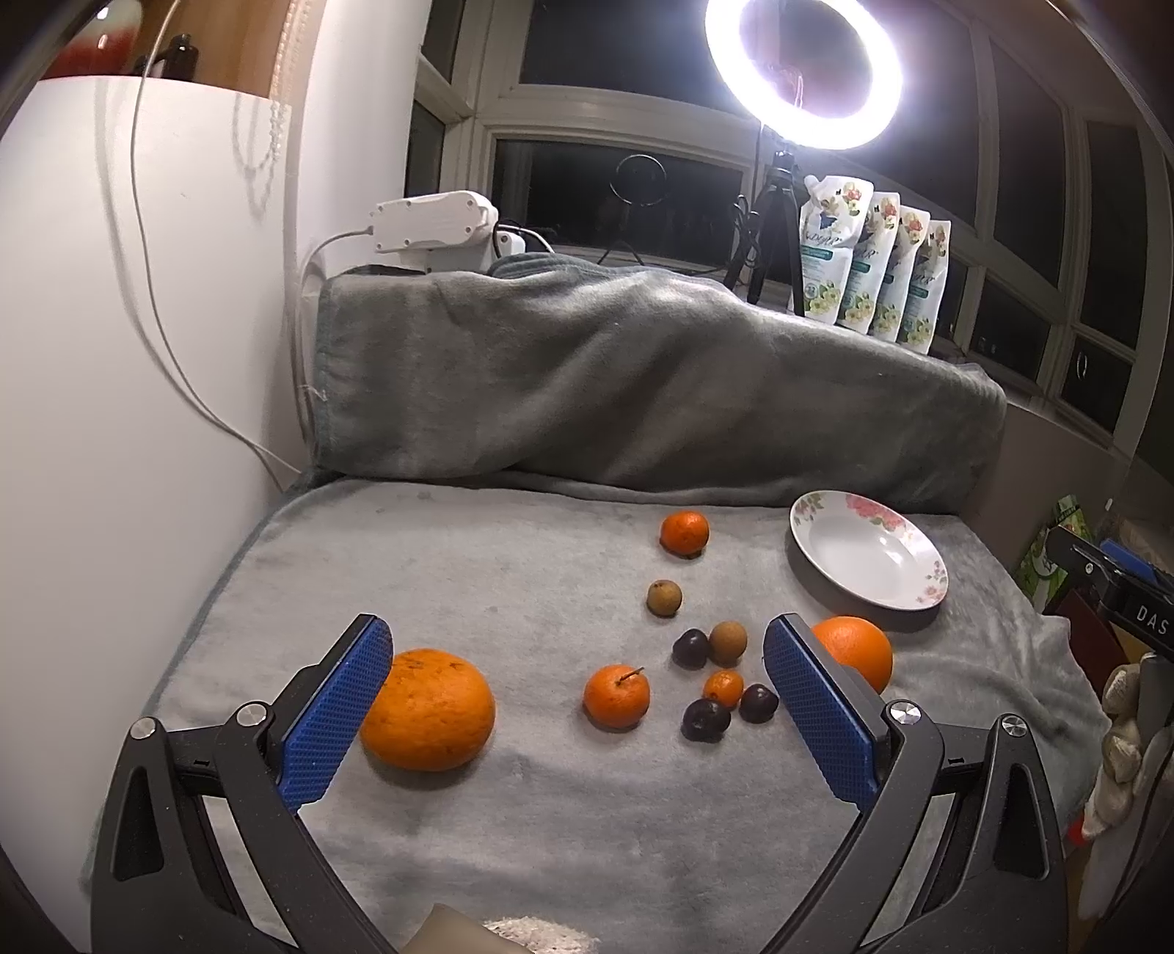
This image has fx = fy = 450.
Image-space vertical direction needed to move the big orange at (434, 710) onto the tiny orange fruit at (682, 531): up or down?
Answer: up
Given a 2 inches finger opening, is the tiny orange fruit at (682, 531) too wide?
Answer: nope
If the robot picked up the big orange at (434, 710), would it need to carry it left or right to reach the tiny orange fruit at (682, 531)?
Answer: right
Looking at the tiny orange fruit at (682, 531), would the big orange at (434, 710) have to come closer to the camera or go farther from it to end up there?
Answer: farther
